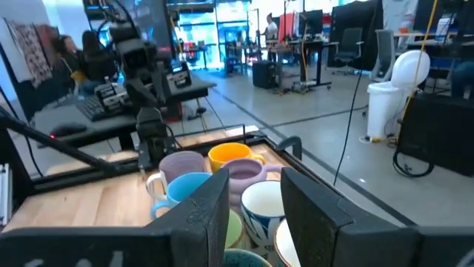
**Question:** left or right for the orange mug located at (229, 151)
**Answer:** From what I can see, left.

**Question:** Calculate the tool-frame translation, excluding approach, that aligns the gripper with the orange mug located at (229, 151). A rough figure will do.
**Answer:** The gripper should go 2 cm left and 17 cm down.

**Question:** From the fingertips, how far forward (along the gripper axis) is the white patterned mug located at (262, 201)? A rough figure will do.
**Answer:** Estimated 20 cm.

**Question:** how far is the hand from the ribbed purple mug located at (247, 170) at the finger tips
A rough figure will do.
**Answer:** Roughly 35 cm.

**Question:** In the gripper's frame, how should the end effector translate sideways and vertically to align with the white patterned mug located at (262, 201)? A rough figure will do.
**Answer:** Move 3 cm right and 16 cm down.

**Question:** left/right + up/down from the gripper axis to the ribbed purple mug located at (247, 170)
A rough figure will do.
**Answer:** You'd move 1 cm right and 17 cm down.

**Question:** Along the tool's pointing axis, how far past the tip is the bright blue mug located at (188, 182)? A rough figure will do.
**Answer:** It's 28 cm.

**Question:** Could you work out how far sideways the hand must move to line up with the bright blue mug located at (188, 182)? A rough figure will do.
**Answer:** Maybe 9 cm left.

